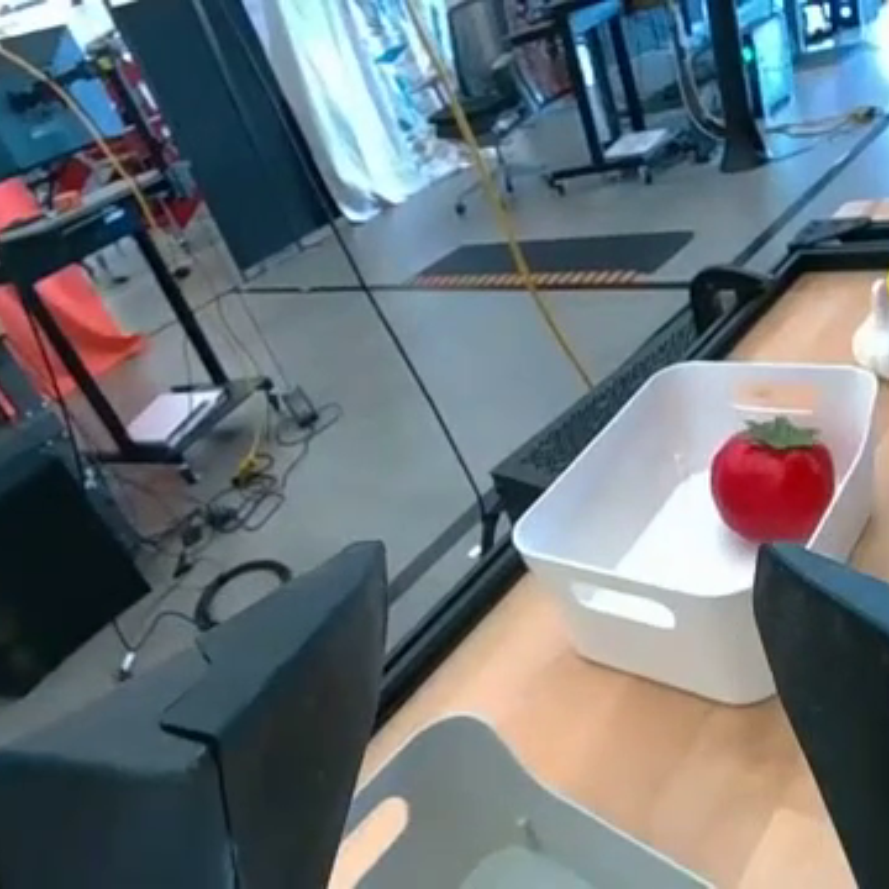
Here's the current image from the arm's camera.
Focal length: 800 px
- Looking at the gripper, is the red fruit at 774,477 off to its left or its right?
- Right.
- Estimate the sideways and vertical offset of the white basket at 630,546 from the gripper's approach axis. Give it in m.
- Right by 0.069 m, down by 0.173 m.
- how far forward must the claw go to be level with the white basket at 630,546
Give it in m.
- Around 0.359 m.
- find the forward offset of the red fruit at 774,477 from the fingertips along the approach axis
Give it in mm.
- Around 282 mm.
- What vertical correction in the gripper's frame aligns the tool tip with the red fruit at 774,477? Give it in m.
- Down by 0.096 m.
